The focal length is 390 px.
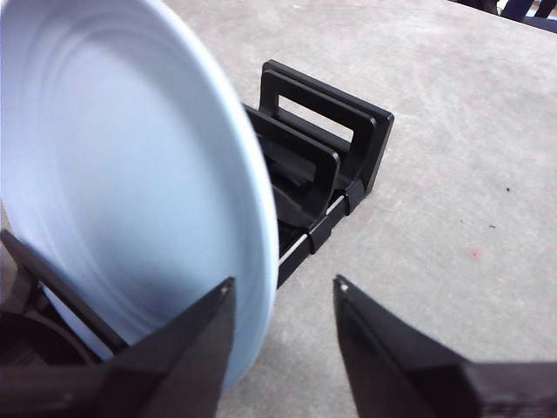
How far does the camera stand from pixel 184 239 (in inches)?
6.70

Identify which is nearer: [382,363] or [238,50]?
[382,363]

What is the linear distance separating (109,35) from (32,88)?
0.058m

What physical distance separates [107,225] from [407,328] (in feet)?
0.499

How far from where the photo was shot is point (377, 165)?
31.7 centimetres

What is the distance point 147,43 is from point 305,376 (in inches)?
7.70

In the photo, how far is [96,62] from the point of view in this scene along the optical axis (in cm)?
16.6

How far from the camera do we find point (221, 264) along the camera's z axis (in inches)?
6.39

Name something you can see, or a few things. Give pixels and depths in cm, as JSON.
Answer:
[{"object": "blue plate", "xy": [131, 174], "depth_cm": 17.5}, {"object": "rack", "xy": [331, 166], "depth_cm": 26.3}]

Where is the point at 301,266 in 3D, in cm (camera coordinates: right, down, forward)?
(1.2, 4.2, 29.0)

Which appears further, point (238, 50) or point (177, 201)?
point (238, 50)

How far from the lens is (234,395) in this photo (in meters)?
0.230

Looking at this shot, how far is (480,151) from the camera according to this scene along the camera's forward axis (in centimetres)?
38.6

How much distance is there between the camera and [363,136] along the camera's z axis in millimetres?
295

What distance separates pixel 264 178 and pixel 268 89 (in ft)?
0.738

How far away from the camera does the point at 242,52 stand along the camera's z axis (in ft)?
1.610

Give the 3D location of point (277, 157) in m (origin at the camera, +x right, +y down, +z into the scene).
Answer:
(-0.007, -0.043, 0.323)

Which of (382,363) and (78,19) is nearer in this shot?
(382,363)
